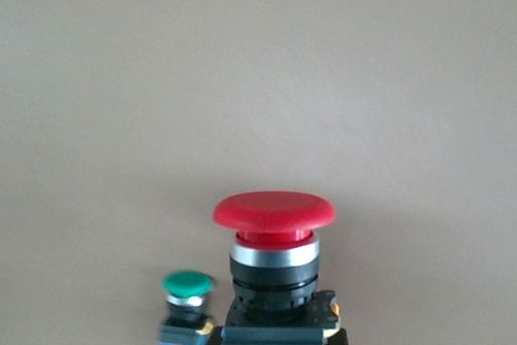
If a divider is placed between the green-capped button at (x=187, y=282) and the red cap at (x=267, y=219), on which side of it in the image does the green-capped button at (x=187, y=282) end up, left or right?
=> left
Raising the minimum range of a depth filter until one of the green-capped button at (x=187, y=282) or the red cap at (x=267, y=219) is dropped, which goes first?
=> the red cap
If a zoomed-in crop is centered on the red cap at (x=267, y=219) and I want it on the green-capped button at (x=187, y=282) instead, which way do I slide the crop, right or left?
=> left
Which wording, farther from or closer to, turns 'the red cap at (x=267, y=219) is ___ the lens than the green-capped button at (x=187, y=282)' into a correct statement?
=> closer to
